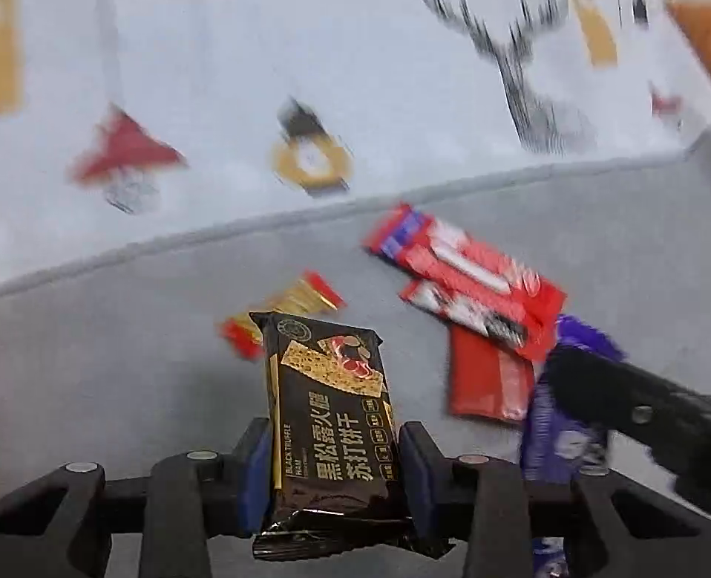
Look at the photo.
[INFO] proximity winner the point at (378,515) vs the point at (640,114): the point at (378,515)
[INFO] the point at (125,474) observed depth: 250 millimetres
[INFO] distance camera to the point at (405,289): 355 millimetres
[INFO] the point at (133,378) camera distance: 283 millimetres
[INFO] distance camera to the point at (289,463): 122 millimetres
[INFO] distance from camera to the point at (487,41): 477 millimetres
